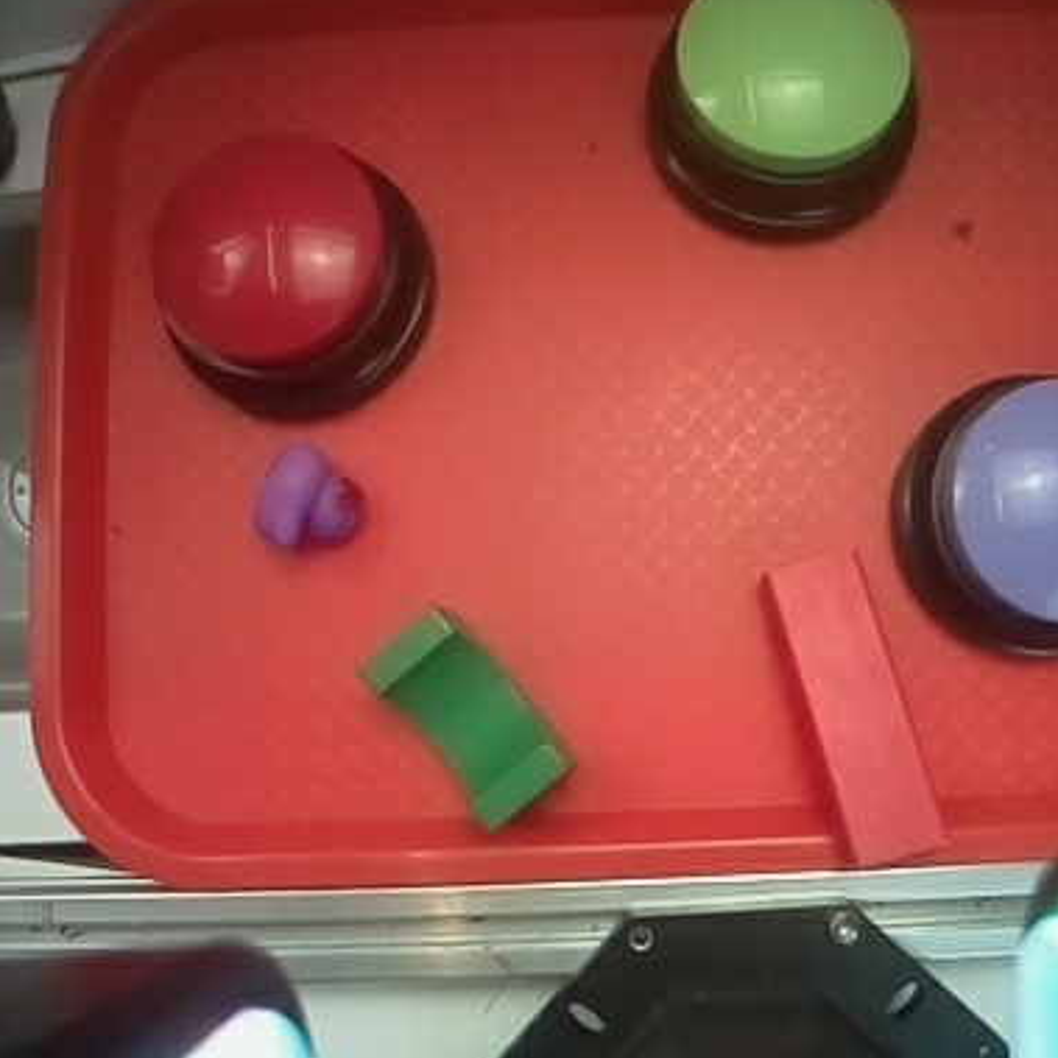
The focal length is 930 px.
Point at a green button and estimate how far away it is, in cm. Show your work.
Pixel: (796, 71)
Edge pixels: (682, 79), (908, 79)
Size in pixels = 908 - 682 = 226 px
Actual size ≈ 6.6 cm
Depth = focal length * actual size / size in pixels = 930 * 6.6 / 226 = 27.2 cm
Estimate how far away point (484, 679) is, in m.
0.268
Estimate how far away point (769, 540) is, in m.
0.289
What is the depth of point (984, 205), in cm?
29.5
